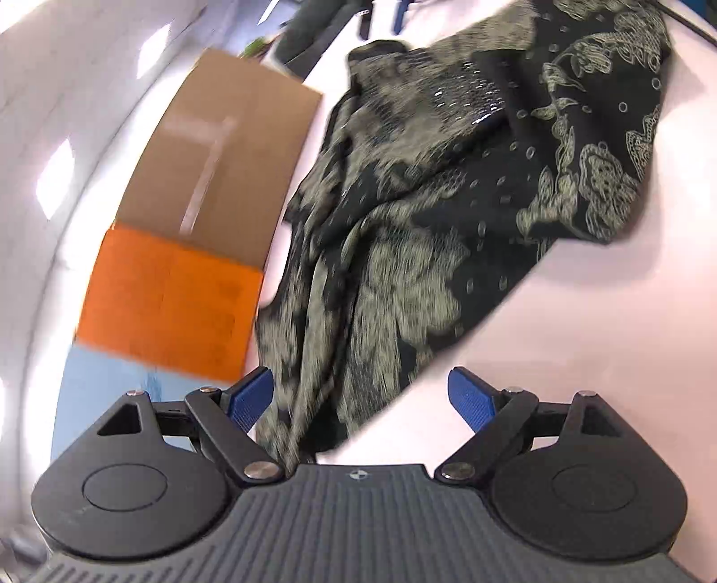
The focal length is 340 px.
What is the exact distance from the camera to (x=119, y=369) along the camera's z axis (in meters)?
0.350

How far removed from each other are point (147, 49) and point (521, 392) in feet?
17.080

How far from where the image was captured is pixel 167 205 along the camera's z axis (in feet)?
1.494

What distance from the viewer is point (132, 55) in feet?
8.683

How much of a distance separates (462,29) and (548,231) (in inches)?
9.06

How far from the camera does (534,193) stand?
13.3 centimetres

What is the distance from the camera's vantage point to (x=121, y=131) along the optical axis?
341.4cm

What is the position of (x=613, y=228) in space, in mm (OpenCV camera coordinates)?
(94, -24, 95)

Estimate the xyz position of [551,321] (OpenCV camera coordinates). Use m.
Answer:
(0.076, 0.011, 0.116)

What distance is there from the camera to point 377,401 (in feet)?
0.631

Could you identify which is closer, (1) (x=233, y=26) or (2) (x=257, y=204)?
(2) (x=257, y=204)

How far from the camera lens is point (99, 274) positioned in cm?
38.8

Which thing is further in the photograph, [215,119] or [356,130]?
[215,119]

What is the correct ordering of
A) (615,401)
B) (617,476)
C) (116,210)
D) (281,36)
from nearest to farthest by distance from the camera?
(617,476) < (615,401) < (116,210) < (281,36)

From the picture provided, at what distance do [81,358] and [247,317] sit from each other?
26.8 centimetres

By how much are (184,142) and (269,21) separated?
5933 mm

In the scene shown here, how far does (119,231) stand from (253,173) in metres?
0.246

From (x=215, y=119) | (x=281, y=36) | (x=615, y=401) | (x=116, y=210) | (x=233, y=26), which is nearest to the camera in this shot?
(x=615, y=401)

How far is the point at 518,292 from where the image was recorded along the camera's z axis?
134 mm

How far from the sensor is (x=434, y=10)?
0.989ft

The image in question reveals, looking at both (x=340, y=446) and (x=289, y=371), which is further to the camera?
(x=289, y=371)

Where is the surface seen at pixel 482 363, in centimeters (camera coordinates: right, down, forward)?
(5.6, 3.2, 14.1)

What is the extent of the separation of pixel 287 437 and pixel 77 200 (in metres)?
4.602
